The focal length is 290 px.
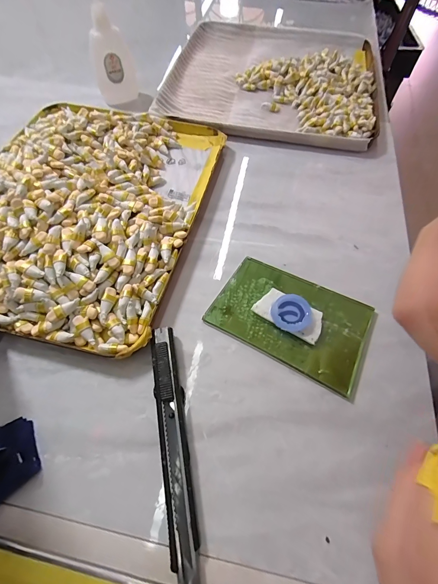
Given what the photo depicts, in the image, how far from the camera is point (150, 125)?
29.1 cm

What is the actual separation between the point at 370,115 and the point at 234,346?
29.1 centimetres

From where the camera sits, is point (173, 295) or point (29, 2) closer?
point (173, 295)

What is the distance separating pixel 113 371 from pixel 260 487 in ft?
0.364

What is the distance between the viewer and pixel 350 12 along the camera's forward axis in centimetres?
47.7

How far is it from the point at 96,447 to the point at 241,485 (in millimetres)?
85

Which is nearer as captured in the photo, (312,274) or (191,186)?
(312,274)

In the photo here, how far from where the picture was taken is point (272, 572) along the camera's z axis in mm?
143

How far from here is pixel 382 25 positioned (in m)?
1.315

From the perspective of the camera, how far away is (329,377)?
0.184 metres

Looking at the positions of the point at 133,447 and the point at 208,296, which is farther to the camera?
the point at 208,296

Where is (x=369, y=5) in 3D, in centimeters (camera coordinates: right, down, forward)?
(24.0, -45.7, 46.4)

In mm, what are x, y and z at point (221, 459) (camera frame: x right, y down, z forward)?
(2, 96, 166)

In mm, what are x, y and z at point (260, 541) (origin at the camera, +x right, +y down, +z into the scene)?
(21, 128, 149)

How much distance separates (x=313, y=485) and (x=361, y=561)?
0.122ft

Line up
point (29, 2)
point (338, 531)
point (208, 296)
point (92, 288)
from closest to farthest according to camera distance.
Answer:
point (338, 531) → point (92, 288) → point (208, 296) → point (29, 2)

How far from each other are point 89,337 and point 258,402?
115mm

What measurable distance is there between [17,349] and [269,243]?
0.655 ft

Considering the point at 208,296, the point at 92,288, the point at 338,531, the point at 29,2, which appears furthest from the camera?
the point at 29,2

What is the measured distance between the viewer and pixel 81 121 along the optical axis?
272 mm

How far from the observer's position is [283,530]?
15.1 cm

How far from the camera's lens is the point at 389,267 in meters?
0.228

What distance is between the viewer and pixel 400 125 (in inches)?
64.99
